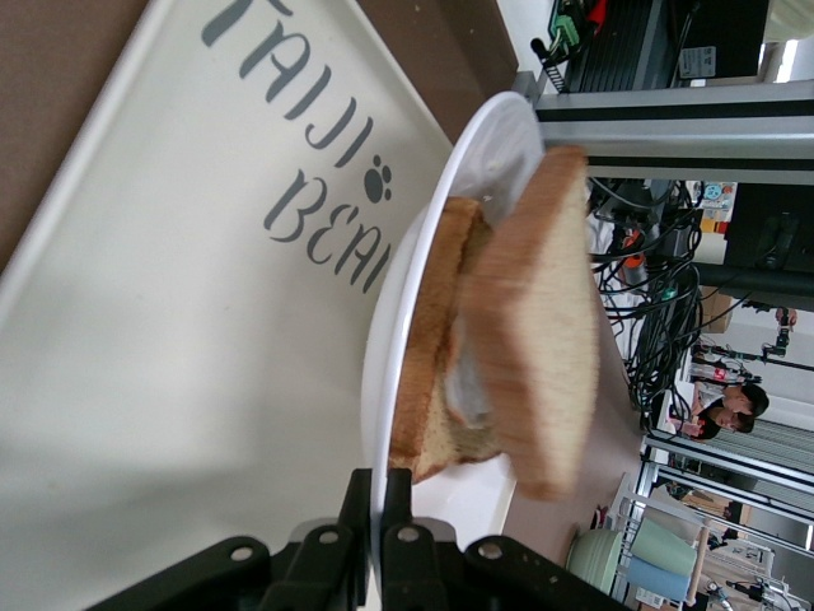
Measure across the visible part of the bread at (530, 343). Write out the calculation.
Actual size ~ 11.3 cm
Endpoints: (521, 199), (541, 498)
Size in pixels = sqrt((541 - 521)**2 + (498 - 199)**2) = 300 px
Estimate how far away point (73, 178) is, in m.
0.119
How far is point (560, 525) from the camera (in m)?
0.637
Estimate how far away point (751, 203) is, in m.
0.773
